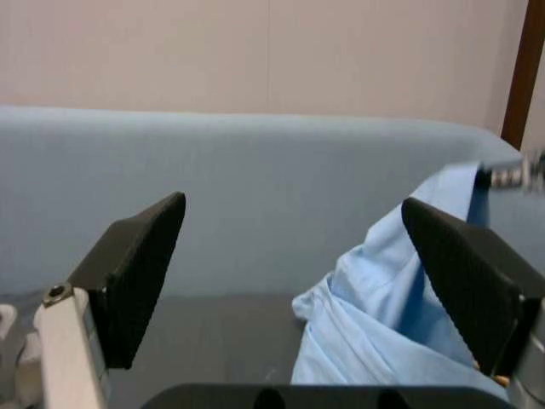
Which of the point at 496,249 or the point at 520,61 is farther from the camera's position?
the point at 520,61

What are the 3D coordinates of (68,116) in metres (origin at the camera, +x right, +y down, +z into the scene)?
(-0.515, -0.174, 0.700)

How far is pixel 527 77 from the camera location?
739mm

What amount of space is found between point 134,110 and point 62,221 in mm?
294

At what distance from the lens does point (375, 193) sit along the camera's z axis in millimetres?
784

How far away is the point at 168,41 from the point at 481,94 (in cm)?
96.9

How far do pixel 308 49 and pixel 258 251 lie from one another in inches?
18.32

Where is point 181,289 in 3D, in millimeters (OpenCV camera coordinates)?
(-249, 176, 782)

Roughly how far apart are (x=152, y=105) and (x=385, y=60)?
701mm

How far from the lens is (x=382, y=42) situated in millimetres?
818

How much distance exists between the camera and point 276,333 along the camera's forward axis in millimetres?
624

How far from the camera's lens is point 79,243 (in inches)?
28.95

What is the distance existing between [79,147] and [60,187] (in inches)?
3.80

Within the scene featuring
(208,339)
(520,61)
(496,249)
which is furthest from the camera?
(520,61)

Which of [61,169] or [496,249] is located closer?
[496,249]

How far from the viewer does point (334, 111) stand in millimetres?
851

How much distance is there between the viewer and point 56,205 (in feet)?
2.342

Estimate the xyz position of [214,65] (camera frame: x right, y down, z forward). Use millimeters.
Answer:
(-160, -307, 795)

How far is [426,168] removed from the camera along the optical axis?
78.4 centimetres

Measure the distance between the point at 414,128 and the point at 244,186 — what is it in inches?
19.71

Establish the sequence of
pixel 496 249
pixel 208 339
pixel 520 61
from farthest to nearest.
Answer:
pixel 520 61 > pixel 208 339 > pixel 496 249

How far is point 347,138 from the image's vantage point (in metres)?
0.751
